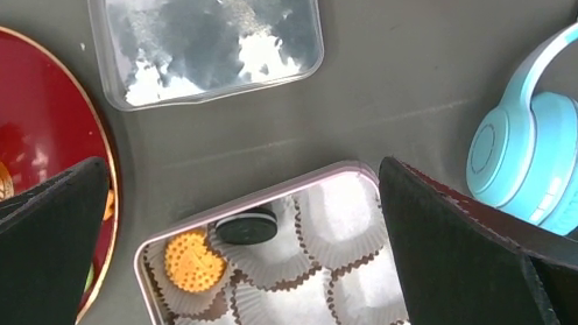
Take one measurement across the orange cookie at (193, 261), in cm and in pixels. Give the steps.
True size ≈ 4.1 cm
Edge pixels: (169, 278), (210, 250)
Apparent size = √((210 - 169)² + (278 - 250)²) = 50 px
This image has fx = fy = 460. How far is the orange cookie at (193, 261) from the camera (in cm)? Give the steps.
Depth = focal length · true size / apparent size = 460 · 4.1 / 50 = 37.7 cm
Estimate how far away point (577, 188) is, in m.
0.246
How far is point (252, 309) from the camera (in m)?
0.333
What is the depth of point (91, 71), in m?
0.396
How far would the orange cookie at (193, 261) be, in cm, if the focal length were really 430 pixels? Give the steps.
Depth = focal length · true size / apparent size = 430 · 4.1 / 50 = 35.3 cm
